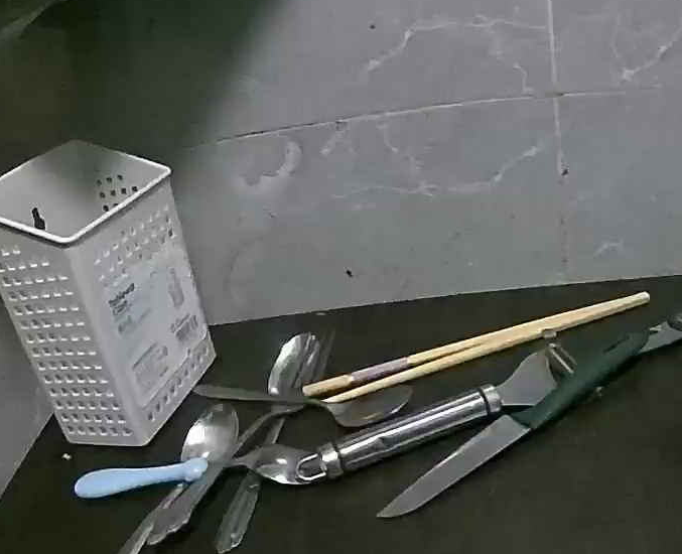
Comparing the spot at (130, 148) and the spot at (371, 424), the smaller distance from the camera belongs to the spot at (371, 424).
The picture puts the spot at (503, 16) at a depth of 45 cm.
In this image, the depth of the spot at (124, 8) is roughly 47 cm.
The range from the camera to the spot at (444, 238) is 52 cm.
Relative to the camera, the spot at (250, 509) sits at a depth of 36 cm.
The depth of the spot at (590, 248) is 51 cm.
